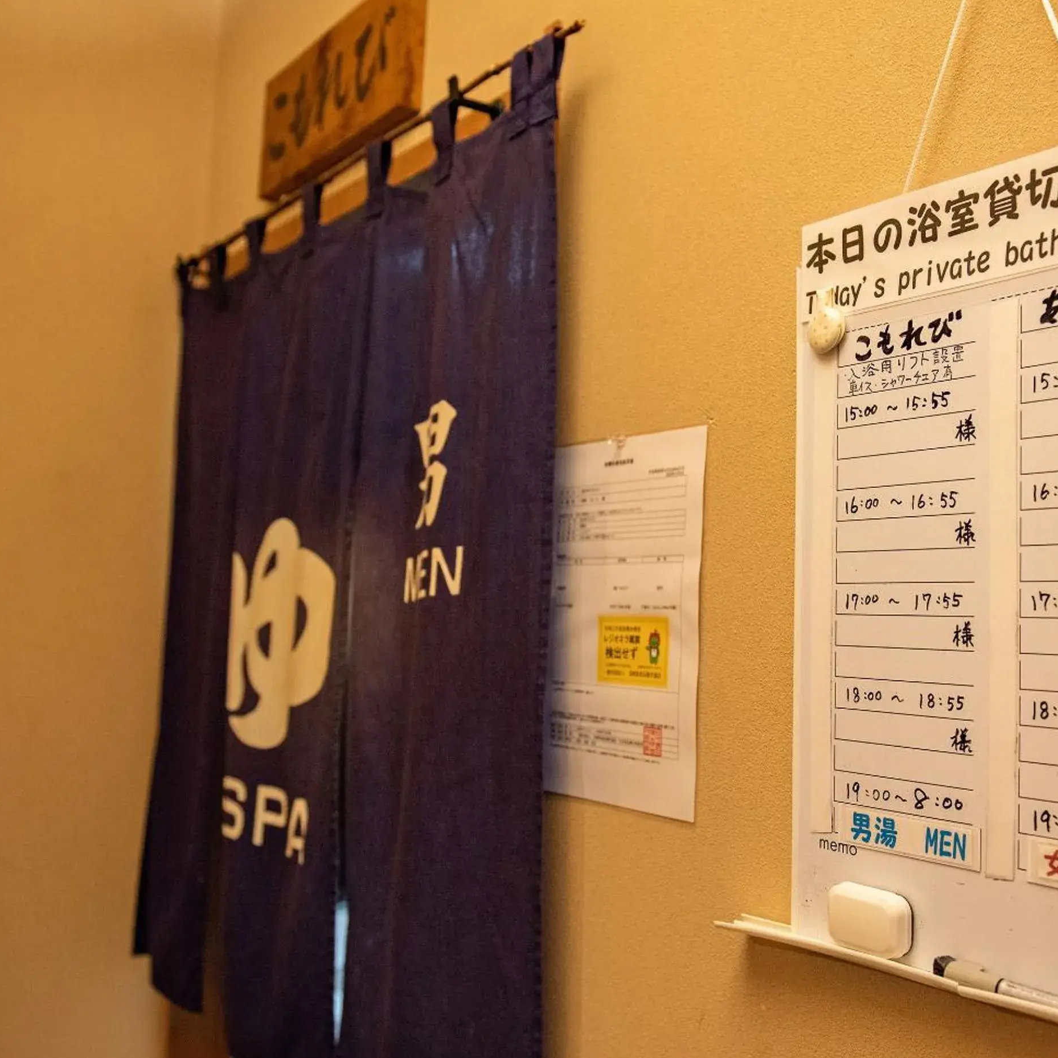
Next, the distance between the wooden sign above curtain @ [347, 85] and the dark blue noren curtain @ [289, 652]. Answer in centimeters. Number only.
61
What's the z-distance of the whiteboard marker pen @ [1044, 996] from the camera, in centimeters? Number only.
71
